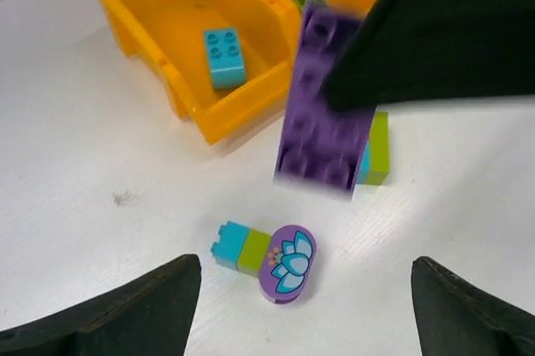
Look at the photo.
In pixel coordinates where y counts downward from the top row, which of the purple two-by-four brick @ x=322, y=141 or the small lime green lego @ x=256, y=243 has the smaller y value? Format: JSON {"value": "the purple two-by-four brick"}
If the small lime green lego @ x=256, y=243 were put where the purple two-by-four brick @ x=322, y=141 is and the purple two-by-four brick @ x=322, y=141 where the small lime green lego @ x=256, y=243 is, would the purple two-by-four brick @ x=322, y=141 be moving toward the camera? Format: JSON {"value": "no"}
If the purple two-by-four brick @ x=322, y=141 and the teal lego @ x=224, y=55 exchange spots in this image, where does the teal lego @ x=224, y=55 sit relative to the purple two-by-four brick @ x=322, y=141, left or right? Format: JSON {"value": "right"}
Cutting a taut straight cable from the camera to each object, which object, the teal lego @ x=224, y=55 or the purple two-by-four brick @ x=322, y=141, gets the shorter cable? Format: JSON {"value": "the purple two-by-four brick"}
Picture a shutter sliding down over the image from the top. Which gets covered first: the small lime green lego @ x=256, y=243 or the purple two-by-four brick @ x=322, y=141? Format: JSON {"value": "the purple two-by-four brick"}
